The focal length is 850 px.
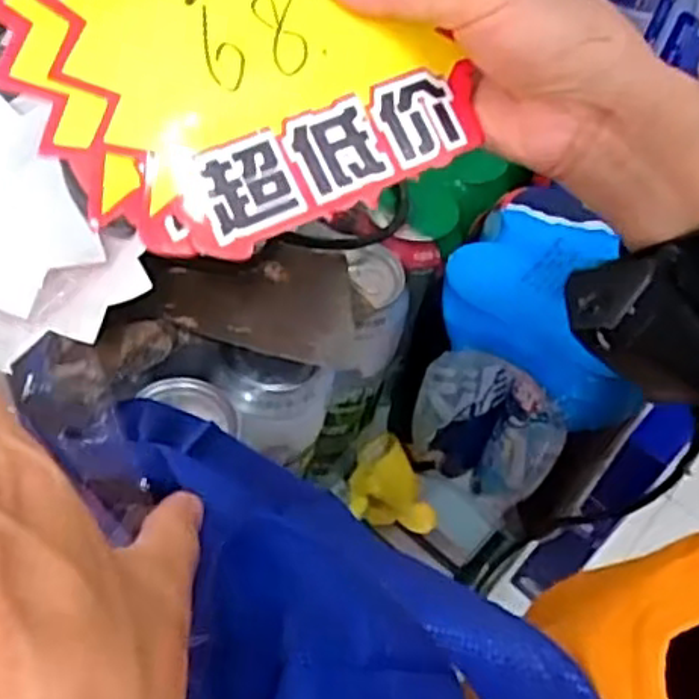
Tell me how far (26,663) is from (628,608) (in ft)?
0.45

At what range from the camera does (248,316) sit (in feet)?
1.33

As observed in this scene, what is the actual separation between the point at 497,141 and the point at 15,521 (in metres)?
0.22

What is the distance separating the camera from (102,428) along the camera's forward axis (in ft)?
0.95

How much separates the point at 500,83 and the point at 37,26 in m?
0.16

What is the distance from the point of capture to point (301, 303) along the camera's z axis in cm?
42.7

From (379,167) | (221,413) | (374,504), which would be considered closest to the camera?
(379,167)

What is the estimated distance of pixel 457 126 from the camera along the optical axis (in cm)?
31.9

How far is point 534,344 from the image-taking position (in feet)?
1.51

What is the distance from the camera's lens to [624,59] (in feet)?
0.96

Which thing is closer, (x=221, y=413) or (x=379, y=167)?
(x=379, y=167)

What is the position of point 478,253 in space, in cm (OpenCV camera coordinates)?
(7.1, -5.5, 48.9)

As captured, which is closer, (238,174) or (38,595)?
(38,595)

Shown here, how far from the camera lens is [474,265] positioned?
483 mm

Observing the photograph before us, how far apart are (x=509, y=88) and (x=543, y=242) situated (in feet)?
0.67

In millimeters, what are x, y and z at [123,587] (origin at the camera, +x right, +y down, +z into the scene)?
(-53, 56, 199)

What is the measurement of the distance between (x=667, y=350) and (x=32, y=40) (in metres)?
0.25

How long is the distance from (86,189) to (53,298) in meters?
0.07

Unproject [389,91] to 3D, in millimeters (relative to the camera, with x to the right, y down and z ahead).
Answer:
(14, -95, 311)

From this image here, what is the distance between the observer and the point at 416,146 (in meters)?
0.31

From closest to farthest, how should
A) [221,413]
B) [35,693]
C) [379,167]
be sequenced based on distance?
[35,693], [379,167], [221,413]

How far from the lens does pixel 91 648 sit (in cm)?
17.5

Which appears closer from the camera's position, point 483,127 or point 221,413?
point 483,127
